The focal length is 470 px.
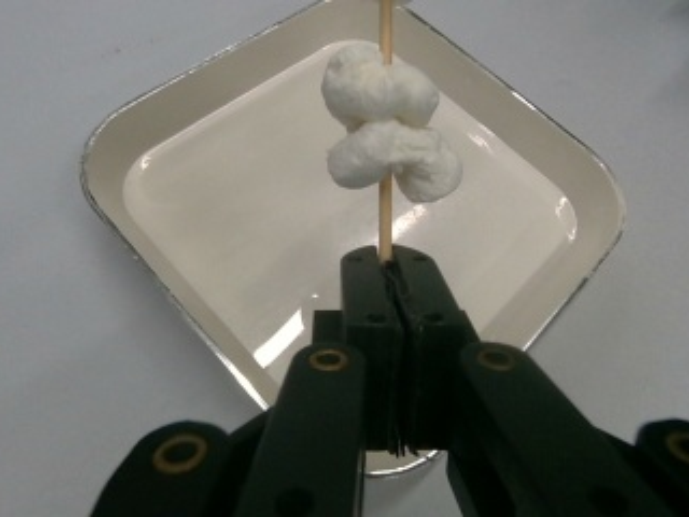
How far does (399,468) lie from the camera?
0.116 meters

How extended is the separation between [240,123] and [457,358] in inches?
5.63

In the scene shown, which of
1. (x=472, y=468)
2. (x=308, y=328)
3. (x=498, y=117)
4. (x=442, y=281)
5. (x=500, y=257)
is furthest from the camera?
(x=498, y=117)

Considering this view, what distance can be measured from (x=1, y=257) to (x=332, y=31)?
155 millimetres

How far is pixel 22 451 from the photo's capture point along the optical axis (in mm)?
128

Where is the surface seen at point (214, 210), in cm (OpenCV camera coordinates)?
(-4.6, -1.7, 16.5)

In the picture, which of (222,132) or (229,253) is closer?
(229,253)

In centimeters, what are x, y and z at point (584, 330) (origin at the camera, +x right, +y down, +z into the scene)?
(8.5, 2.6, 16.7)

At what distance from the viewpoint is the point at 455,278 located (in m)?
0.167

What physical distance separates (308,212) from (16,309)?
10.0 cm

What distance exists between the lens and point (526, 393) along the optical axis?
6.2 centimetres

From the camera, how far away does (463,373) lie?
68 millimetres

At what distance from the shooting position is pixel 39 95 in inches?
7.04

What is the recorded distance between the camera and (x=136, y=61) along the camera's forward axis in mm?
192

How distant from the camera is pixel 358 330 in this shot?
7.9 cm

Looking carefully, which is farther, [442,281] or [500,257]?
[500,257]

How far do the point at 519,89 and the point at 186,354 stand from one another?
184 millimetres

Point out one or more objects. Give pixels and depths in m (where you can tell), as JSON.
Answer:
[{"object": "shallow cream rectangular tray", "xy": [145, 130], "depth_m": 0.166}, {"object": "thin wooden skewer", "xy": [384, 222]}]
